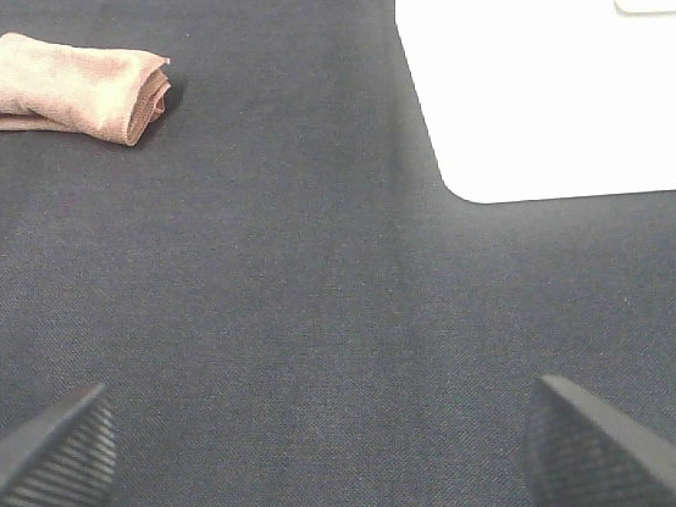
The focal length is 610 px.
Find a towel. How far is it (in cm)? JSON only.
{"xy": [61, 89], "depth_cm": 51.9}
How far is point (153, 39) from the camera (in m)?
0.616
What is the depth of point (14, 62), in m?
0.537
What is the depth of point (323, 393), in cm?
37.6
